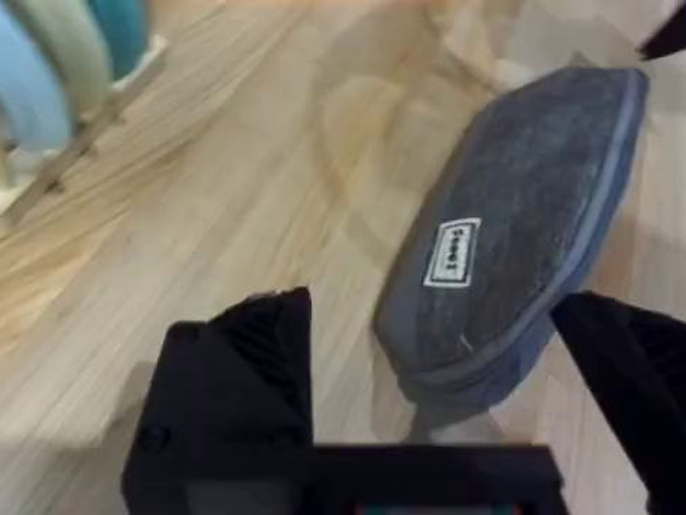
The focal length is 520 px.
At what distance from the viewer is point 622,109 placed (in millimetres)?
221

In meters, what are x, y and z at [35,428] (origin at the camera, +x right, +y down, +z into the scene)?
(-0.114, 0.063, 0.186)

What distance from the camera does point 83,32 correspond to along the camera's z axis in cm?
16.9

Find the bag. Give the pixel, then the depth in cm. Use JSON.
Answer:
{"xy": [516, 245], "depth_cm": 22.2}

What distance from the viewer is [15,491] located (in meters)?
0.176

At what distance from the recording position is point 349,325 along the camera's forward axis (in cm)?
25.6

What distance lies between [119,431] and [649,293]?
33.3 centimetres

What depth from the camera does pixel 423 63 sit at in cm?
36.8

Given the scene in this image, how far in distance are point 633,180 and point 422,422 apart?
10.72 inches

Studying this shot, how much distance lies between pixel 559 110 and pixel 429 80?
0.139 metres

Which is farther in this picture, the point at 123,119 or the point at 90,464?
the point at 123,119

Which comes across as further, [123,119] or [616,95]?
[123,119]

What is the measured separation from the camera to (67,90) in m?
0.193

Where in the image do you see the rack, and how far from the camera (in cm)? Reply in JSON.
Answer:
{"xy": [20, 195], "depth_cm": 20.7}

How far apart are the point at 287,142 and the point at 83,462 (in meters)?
0.186

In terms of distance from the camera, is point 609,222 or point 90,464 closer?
point 90,464

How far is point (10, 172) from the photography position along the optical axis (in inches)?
7.78

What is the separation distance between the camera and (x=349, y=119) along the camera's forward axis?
316 millimetres

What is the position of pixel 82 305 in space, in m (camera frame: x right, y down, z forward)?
(-0.109, 0.020, 0.211)
